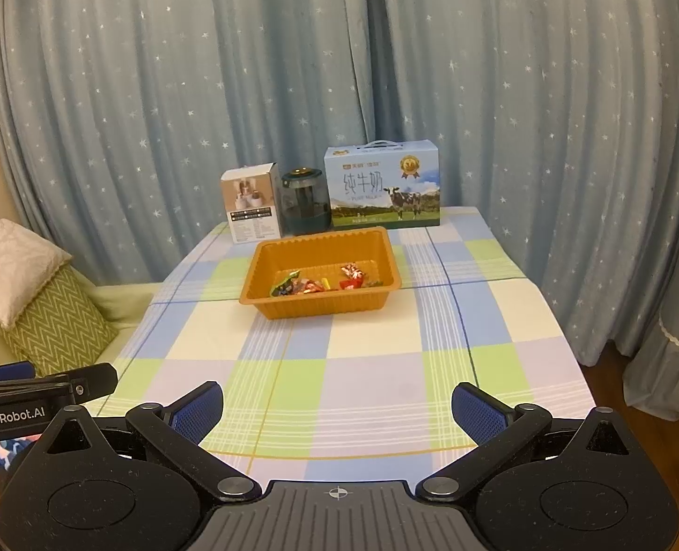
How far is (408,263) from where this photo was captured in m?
0.735

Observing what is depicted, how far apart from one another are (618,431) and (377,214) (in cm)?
83.3

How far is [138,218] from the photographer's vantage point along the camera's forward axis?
1.177 m

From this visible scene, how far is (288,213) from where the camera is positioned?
88.7 centimetres

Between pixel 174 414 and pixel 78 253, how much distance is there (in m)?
1.592

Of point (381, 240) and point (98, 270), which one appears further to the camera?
point (98, 270)

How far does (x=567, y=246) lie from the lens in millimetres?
1137

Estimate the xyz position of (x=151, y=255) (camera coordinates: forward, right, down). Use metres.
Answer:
(1.263, -0.752, -0.093)

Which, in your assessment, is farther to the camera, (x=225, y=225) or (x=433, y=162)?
(x=225, y=225)

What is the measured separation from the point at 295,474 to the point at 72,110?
1403 millimetres

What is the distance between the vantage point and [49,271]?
951 mm

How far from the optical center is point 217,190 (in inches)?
42.97

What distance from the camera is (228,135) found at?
3.234 ft

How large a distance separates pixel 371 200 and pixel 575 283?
95.2 cm

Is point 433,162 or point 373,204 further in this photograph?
point 373,204

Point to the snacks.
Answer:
[320,284]

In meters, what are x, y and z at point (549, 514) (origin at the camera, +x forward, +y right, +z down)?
(0.040, 0.036, 0.039)

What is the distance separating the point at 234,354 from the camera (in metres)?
0.555
